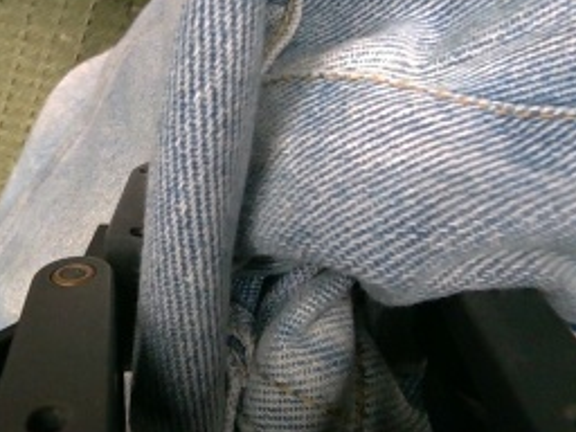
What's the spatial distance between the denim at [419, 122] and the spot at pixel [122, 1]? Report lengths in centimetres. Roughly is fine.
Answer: 34
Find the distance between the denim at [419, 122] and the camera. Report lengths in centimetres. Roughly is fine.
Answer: 7
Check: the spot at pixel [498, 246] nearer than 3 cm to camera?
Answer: no
